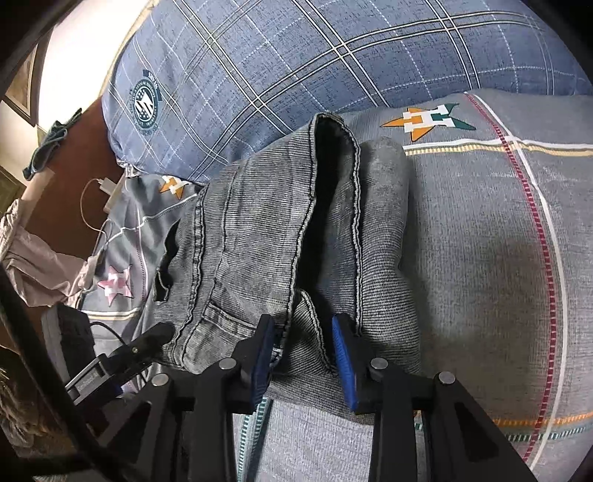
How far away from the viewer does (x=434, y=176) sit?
0.147m

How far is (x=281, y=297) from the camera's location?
4.97 inches

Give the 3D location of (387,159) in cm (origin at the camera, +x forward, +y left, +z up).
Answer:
(12.9, -5.6, 6.4)

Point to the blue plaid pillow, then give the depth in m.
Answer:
(297, 67), 0.236 m

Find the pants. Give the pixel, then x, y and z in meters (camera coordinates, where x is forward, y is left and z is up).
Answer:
[260,230], at (0.148, 0.026, 0.019)

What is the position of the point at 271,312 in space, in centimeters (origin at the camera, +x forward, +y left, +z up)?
(12.7, 1.7, -3.0)

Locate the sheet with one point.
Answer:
(501,240)

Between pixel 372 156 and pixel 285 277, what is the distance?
0.097 metres

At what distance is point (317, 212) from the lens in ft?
0.459

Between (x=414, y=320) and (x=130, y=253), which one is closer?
(x=414, y=320)

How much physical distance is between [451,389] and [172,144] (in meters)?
0.565

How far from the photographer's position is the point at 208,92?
29.5 cm

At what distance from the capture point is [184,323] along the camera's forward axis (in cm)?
15.9

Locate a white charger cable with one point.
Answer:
(81, 202)

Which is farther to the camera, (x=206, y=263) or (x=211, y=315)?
(x=206, y=263)

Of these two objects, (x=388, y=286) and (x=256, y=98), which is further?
(x=256, y=98)

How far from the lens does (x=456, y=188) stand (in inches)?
5.18

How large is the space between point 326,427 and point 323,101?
0.375 metres

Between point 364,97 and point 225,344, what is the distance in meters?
0.339

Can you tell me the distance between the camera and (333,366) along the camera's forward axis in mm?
112

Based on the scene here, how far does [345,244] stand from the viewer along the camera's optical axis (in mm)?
126
